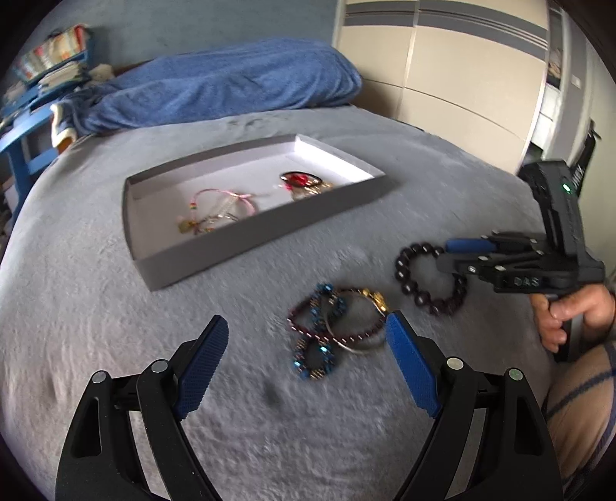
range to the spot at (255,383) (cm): 12.4
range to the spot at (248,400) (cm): 11.5
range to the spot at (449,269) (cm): 19.5
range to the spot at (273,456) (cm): 9.1
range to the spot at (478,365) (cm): 13.2
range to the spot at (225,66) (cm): 76.4
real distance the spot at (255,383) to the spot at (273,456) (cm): 4.7
